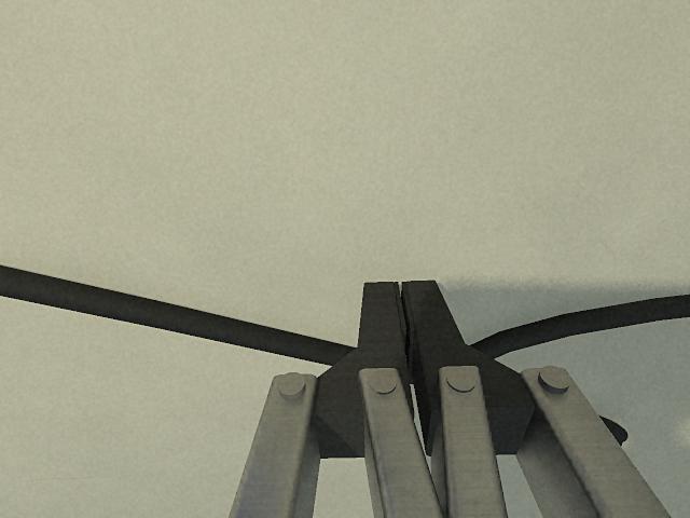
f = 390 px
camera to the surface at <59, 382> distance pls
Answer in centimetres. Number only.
10.4
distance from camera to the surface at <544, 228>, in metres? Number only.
0.088
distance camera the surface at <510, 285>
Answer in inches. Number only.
3.8
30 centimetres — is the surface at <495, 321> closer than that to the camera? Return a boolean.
true
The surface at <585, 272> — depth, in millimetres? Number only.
97
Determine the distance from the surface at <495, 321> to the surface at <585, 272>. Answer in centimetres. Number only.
2.5
